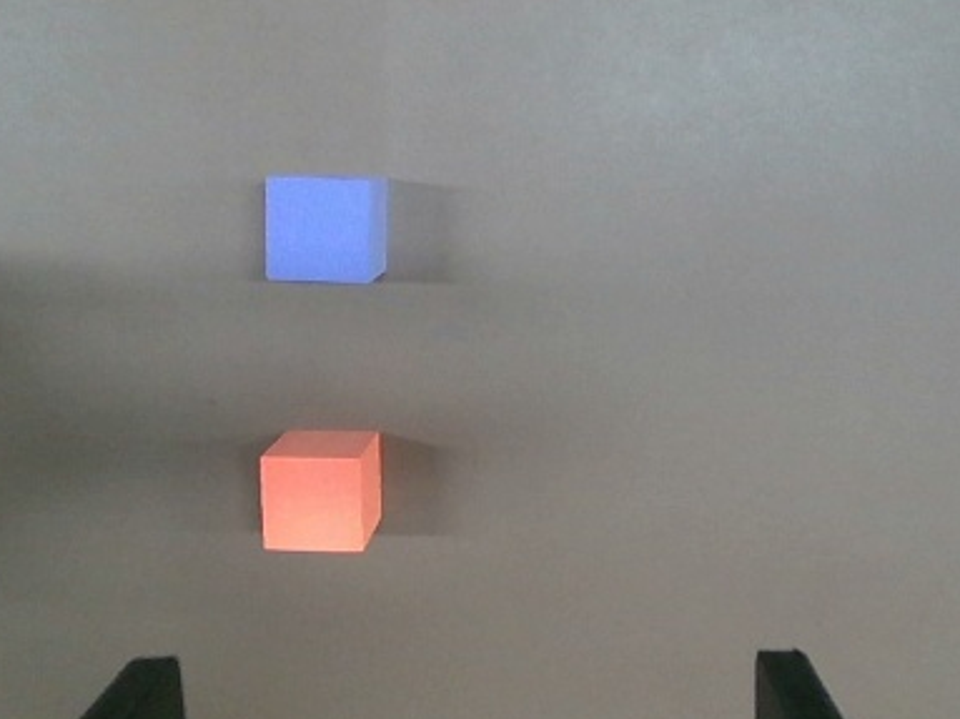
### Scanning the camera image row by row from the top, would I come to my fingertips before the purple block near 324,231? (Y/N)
N

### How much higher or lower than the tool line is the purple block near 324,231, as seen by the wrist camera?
up by 6.2 cm

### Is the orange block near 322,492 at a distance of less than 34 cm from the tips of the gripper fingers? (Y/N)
N

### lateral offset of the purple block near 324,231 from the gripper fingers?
left by 10.7 cm

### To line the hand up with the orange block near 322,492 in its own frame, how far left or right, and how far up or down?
left by 11.4 cm / down by 9.5 cm

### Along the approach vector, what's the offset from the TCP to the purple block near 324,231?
40.9 cm

